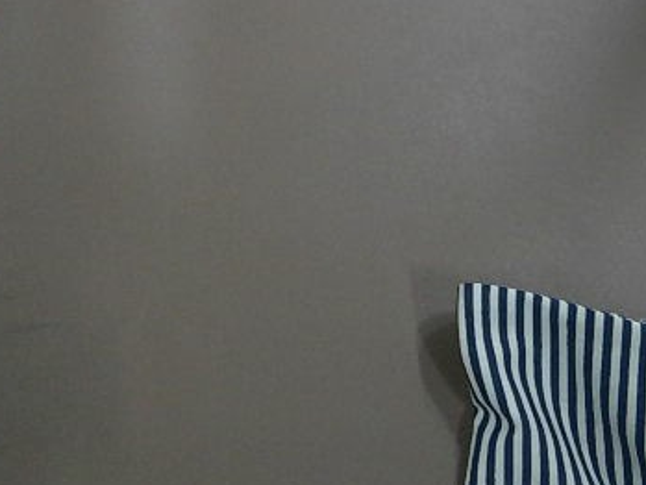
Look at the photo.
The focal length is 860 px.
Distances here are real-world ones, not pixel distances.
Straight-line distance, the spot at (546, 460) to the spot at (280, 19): 8.5 inches.
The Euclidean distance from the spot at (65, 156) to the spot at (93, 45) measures 2.1 inches.
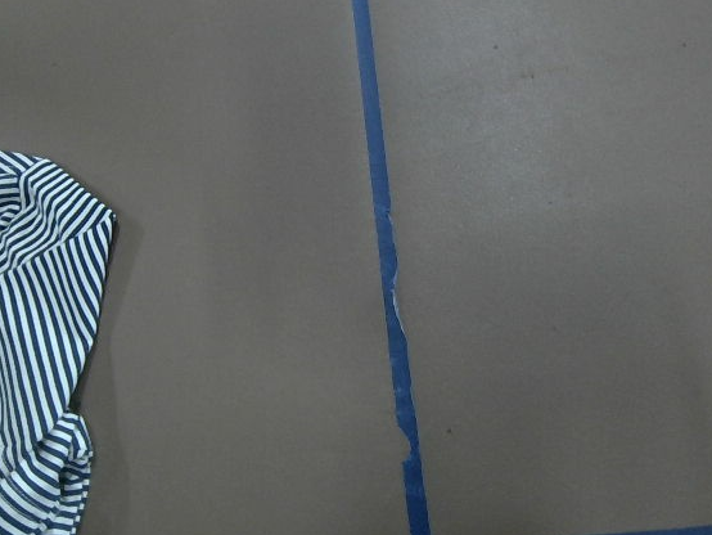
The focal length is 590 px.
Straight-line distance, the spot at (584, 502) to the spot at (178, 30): 14.5 inches.
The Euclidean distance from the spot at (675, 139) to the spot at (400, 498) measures 9.1 inches.
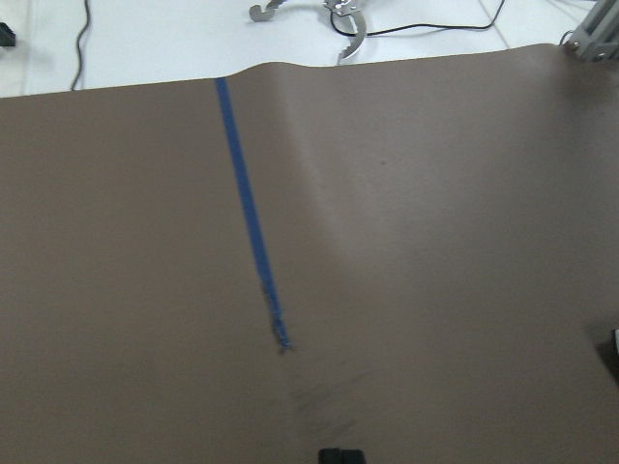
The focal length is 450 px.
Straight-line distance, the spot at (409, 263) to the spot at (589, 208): 6.8 inches.
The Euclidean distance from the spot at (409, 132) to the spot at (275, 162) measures 5.0 inches.
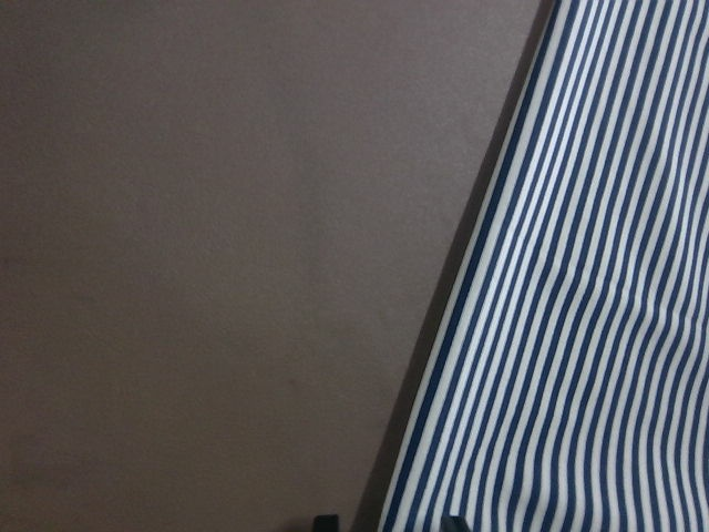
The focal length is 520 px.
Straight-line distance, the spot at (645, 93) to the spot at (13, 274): 8.8 inches.
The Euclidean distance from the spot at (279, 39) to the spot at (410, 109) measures 1.9 inches.
